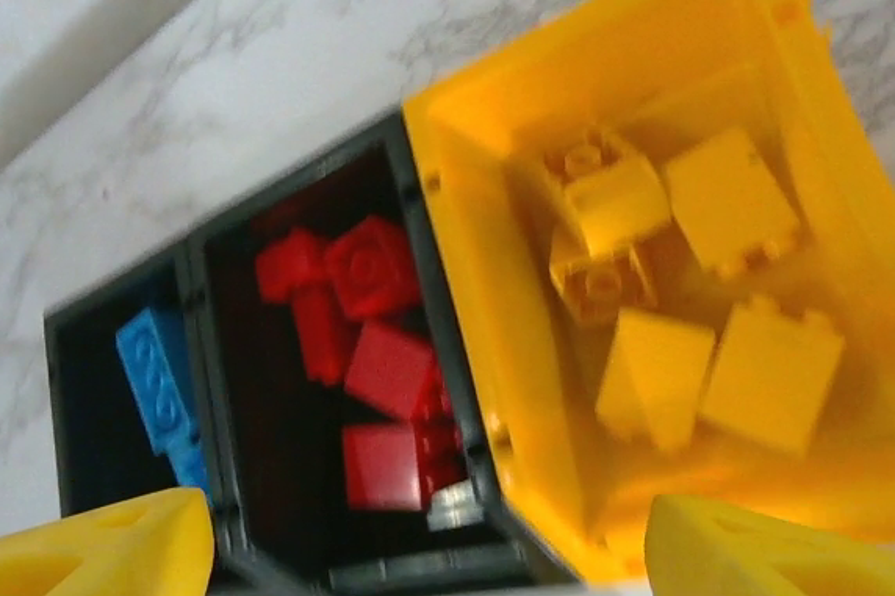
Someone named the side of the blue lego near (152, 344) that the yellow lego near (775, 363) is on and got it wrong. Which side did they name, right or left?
Left.
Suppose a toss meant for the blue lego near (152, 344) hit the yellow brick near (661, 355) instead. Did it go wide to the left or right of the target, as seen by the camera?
Right.
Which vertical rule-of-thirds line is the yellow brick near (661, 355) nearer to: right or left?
Right.
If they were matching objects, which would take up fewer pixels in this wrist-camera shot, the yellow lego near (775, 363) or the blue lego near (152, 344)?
The blue lego.
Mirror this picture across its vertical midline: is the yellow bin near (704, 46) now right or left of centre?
Left.
